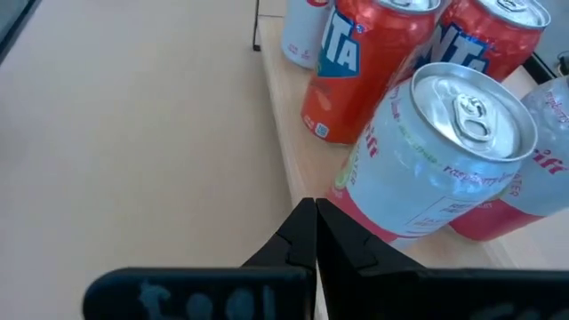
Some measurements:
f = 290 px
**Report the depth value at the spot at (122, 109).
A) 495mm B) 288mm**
B)

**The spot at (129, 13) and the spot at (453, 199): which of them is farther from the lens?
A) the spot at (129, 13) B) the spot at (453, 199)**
A)

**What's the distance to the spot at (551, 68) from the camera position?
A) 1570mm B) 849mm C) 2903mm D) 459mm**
D)

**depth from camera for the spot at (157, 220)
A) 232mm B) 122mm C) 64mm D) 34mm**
A)

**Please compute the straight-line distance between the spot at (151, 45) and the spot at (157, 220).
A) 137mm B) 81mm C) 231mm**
C)

